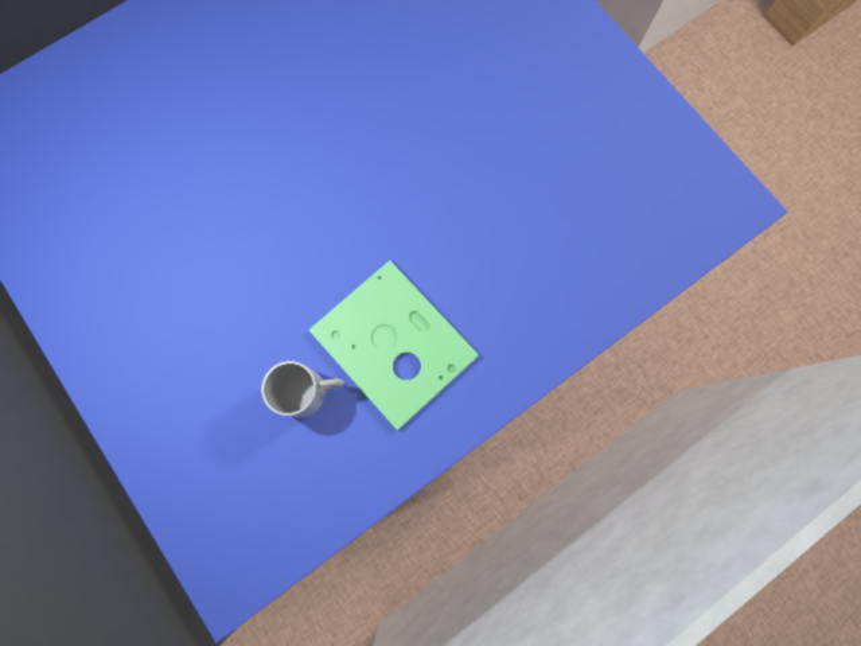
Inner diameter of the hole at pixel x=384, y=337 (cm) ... 4.4cm
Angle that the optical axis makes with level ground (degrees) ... 78°
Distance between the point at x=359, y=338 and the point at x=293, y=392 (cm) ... 13.7cm
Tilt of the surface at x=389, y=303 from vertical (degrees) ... 90°
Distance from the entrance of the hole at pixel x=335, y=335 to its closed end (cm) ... 0.5cm
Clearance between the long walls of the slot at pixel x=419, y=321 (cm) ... 2.0cm
